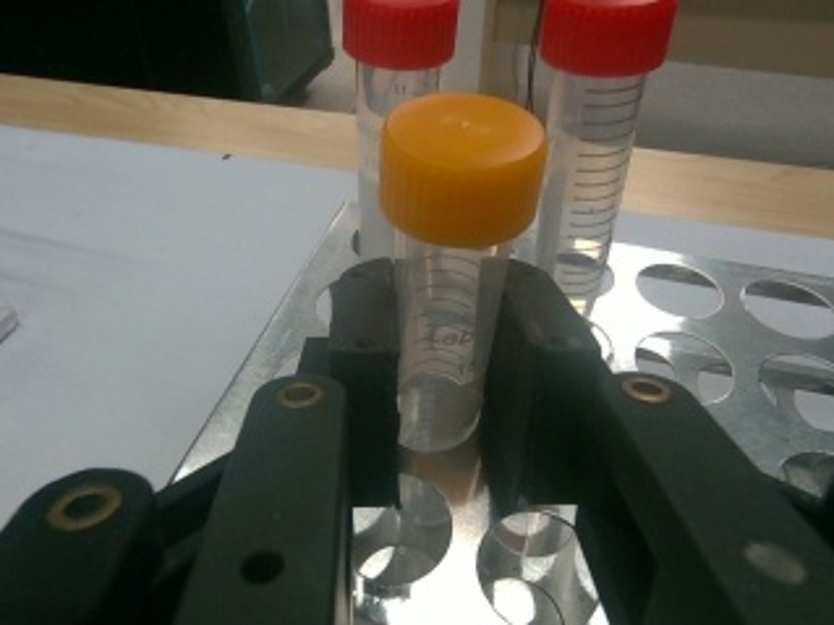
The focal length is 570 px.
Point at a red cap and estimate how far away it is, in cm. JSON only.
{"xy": [398, 32], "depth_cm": 9.9}
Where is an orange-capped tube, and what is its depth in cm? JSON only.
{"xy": [464, 142], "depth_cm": 6.0}
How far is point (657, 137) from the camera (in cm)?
169.8
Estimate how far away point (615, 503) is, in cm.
7.2
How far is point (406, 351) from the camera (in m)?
0.079
